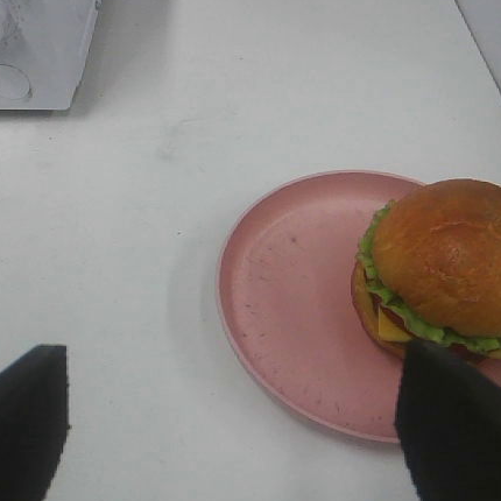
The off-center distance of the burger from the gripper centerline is 4.8 inches right.
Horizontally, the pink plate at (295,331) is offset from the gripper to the right.
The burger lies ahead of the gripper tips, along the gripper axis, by 7.0 inches.
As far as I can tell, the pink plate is 15.2 inches from the camera.
